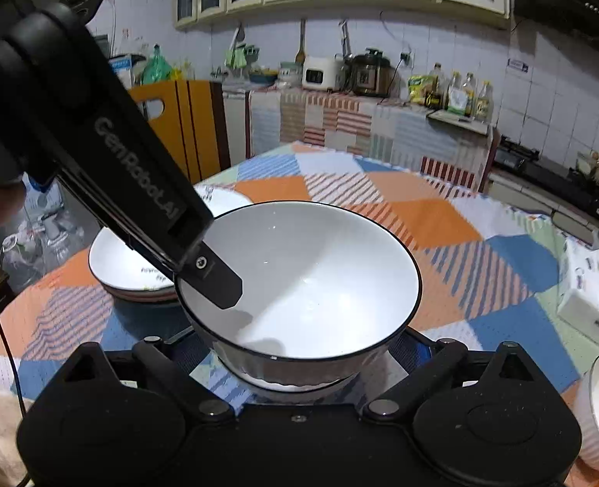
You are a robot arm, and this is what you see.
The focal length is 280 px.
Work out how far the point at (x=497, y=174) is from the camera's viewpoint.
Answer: approx. 39.1in
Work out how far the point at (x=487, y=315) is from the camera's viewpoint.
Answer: approx. 10.0in
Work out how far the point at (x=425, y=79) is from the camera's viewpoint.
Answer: approx. 50.1in
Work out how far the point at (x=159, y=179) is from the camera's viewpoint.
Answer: approx. 2.8in
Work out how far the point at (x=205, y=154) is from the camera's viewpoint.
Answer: approx. 27.3in
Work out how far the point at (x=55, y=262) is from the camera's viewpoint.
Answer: approx. 37.4in
